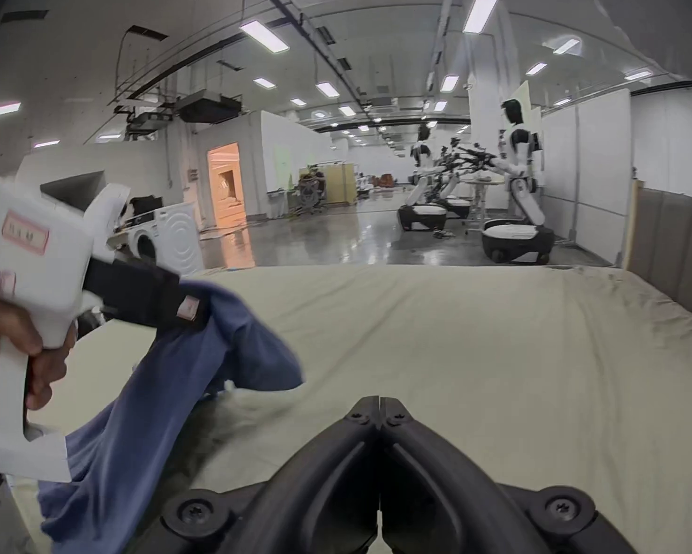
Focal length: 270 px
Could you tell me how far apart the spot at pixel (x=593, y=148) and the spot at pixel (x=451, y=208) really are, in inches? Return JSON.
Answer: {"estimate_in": 108.9}
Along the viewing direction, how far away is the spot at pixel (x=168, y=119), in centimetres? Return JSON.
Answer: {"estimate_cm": 561.4}
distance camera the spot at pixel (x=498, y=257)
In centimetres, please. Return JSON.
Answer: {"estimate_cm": 221.0}
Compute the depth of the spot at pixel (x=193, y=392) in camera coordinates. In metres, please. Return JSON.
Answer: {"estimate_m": 0.235}
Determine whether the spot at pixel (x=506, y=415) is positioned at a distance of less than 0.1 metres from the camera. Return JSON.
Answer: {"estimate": false}
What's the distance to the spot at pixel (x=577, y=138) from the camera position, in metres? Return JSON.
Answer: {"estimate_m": 2.047}
